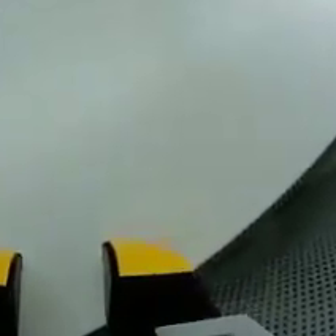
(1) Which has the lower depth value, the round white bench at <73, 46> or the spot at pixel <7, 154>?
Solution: That would be the spot at pixel <7, 154>.
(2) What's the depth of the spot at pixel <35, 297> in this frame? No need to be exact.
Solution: I'd say 5 in.
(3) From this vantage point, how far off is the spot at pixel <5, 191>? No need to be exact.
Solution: I'd estimate 5 in.
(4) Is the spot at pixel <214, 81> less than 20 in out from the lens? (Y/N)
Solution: Y.
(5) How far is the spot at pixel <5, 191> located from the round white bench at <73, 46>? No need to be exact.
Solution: 3 in or so.
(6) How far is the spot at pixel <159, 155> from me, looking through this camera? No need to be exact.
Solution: Maybe 6 in.
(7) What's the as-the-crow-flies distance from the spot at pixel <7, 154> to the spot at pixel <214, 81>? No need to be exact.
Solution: 4 in
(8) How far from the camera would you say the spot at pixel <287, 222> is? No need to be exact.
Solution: Depth: 7 in.
